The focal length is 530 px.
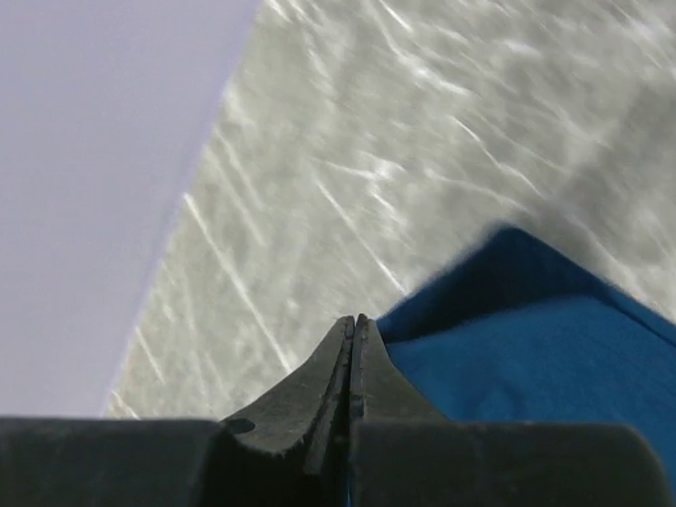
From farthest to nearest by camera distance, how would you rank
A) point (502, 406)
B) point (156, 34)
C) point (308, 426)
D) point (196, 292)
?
point (196, 292), point (156, 34), point (502, 406), point (308, 426)

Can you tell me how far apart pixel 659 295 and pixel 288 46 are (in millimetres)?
262

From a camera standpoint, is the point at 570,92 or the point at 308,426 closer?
the point at 308,426

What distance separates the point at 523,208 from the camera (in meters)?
0.263

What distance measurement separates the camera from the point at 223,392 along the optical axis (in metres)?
0.432

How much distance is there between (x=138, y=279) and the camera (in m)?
0.468

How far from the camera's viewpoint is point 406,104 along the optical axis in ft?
0.976

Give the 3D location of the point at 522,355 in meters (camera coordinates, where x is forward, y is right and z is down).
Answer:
(0.274, 0.099, 0.055)

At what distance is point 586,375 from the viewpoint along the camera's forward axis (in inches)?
10.00

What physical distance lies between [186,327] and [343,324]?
33.7 cm

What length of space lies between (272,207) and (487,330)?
17.1cm

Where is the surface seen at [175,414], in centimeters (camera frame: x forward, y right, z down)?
(47.8, -14.7, 14.5)

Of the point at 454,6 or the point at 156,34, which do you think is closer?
the point at 454,6

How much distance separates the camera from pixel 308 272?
1.174 ft

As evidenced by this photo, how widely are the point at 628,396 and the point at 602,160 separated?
0.377 ft

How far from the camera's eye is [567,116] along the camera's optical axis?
0.245 meters

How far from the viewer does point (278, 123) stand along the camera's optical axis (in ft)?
1.173

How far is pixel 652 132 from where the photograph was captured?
224mm

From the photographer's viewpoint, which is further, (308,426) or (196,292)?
(196,292)

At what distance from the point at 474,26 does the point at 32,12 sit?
0.736 feet

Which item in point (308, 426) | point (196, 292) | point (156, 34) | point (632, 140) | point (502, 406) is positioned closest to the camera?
point (308, 426)

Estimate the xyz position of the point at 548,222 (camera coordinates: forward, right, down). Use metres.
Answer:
(0.256, 0.106, -0.016)
